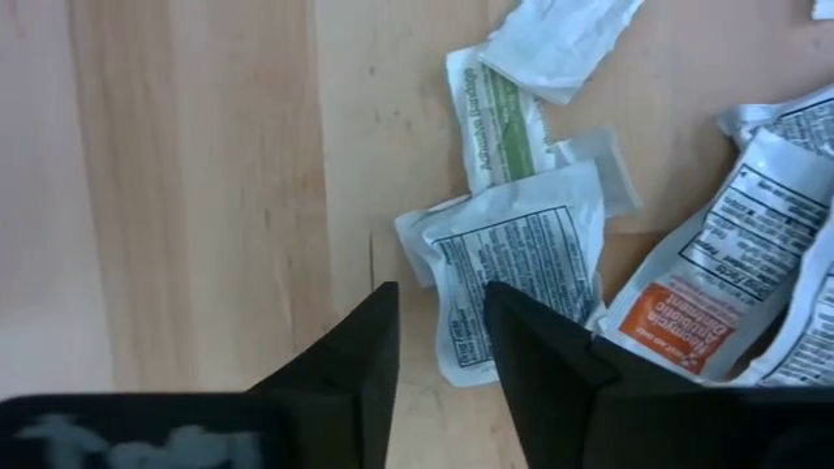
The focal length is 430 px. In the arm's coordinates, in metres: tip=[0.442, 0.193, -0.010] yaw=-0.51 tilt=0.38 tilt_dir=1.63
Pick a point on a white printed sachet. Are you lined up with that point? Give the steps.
White printed sachet: pixel (521, 248)
Spot straight below the gripper: (454, 307)
Gap right in the picture ~ 0.016 m
Gap up in the picture ~ 0.017 m
Picture right, in the arm's axes = (cos(yaw), sin(yaw)) = (cos(-0.51), sin(-0.51)) = (0.873, -0.488)
Picture up, in the arm's axes = (-sin(yaw), cos(yaw)) = (0.488, 0.873)
Move = gap right * picture right + gap up * picture up = 0.016 * (0.873, -0.488) + 0.017 * (0.488, 0.873) = (0.022, 0.007) m
Goal = tip + move = (0.442, 0.193) + (0.022, 0.007) = (0.464, 0.200) m
Length of the move = sqrt(0.022**2 + 0.007**2) = 0.023 m
Lined up (within 0.02 m)? 0.023 >= 0.02, so no
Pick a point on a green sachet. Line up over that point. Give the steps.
Green sachet: pixel (495, 124)
Spot straight below the gripper: (454, 307)
Gap right in the picture ~ 0.010 m
Gap up in the picture ~ 0.045 m
Picture right, in the arm's axes = (cos(yaw), sin(yaw)) = (cos(-0.51), sin(-0.51)) = (0.873, -0.488)
Picture up, in the arm's axes = (-sin(yaw), cos(yaw)) = (0.488, 0.873)
Move = gap right * picture right + gap up * picture up = 0.010 * (0.873, -0.488) + 0.045 * (0.488, 0.873) = (0.031, 0.034) m
Goal = tip + move = (0.442, 0.193) + (0.031, 0.034) = (0.473, 0.227) m
Length of the move = sqrt(0.031**2 + 0.034**2) = 0.046 m
Lined up already (within 0.02 m)? 0.046 >= 0.02, so no
